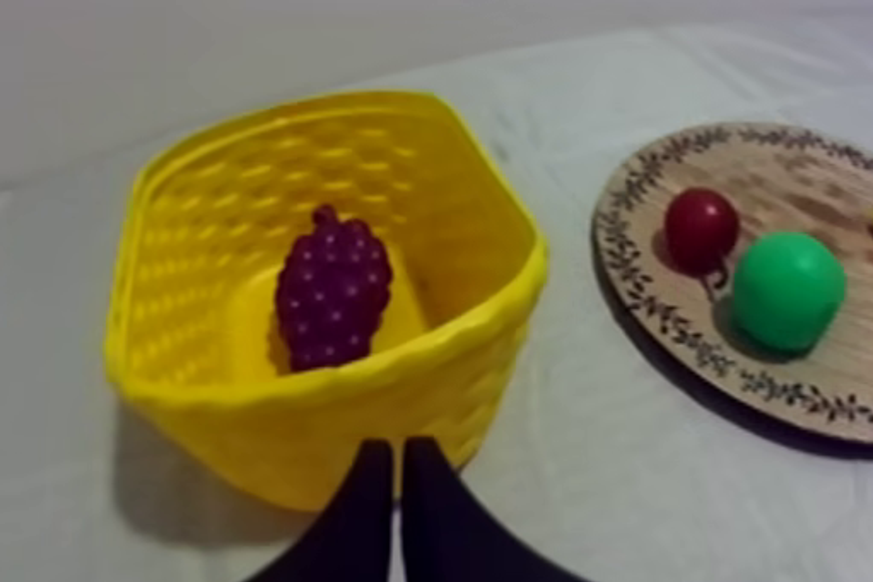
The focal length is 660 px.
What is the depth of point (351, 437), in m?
0.254
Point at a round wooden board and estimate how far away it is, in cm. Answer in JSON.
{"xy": [814, 164], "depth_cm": 44.4}
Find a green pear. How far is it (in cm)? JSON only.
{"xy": [788, 292], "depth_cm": 30.3}
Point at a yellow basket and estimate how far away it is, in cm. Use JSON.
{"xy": [234, 427], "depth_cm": 23.9}
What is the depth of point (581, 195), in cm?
46.7
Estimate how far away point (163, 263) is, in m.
0.366
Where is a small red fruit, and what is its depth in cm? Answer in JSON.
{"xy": [701, 227], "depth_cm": 36.7}
